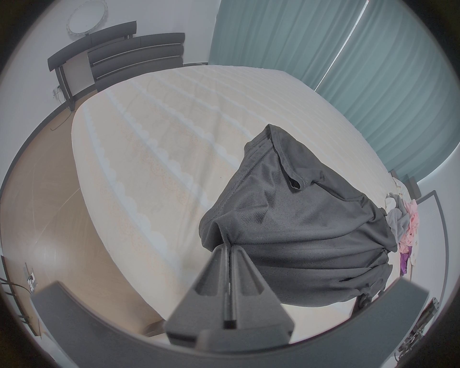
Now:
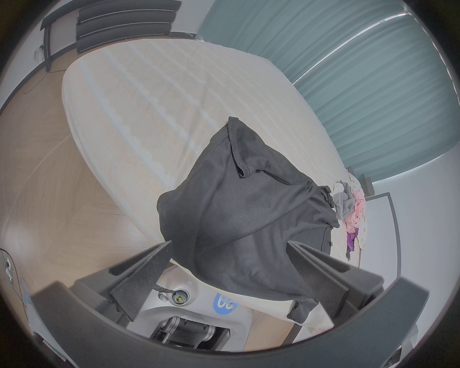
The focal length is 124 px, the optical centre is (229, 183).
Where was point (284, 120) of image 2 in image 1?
[321, 135]
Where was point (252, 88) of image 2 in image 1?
[275, 104]
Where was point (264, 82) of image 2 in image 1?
[287, 95]
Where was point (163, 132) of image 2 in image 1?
[165, 187]
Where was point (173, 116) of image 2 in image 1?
[177, 160]
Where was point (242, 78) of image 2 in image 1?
[262, 95]
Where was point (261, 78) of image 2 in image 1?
[282, 91]
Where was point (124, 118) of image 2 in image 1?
[118, 173]
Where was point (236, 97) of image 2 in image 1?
[259, 119]
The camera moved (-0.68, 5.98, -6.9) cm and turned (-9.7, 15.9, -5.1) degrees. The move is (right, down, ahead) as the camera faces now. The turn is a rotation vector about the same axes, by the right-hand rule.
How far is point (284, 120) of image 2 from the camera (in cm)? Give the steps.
Match in image 1: (321, 135)
Lens distortion: too large to triangulate
Estimated depth: about 44.4 cm
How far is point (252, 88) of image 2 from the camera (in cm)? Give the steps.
Match in image 1: (275, 104)
Lens distortion: too large to triangulate
Estimated depth: about 39.7 cm
